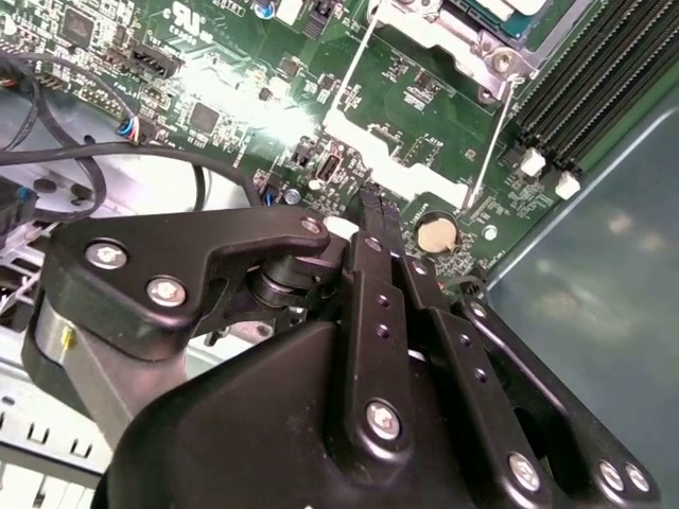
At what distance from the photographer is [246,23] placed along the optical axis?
6.57 inches

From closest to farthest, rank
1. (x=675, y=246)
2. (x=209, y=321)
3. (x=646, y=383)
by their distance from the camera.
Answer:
1. (x=209, y=321)
2. (x=675, y=246)
3. (x=646, y=383)

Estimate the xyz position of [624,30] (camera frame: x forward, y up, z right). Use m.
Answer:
(0.161, 0.086, 0.111)

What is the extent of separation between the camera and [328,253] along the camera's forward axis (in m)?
0.117

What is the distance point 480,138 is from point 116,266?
16.4 centimetres

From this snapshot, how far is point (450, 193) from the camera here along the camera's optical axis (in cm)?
20.3

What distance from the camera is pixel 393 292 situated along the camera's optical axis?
3.95 inches

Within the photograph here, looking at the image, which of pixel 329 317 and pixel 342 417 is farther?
pixel 329 317

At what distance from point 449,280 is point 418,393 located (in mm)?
155

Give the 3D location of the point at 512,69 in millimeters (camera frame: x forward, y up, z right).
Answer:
(168, 74, 70)

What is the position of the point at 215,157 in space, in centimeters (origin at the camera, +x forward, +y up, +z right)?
(19.8, 4.5, -5.7)

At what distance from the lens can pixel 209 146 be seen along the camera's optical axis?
0.196 meters

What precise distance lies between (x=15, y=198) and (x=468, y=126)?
0.184 meters

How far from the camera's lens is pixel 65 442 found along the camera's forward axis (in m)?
0.186

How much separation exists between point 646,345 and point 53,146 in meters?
0.305

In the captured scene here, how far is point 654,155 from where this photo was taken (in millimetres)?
169

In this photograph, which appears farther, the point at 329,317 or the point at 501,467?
the point at 329,317

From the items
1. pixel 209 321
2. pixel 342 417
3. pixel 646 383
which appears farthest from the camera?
pixel 646 383

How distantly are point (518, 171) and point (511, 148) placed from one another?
0.086ft

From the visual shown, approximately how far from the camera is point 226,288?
3.84 inches

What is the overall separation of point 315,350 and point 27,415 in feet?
0.550

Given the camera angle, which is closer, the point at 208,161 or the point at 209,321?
the point at 209,321

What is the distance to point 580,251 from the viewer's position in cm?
18.4
